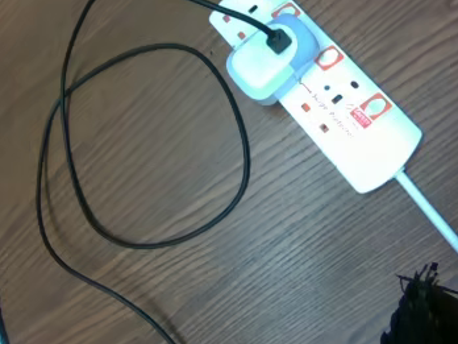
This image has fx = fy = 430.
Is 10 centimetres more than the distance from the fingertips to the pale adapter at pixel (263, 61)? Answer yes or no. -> no
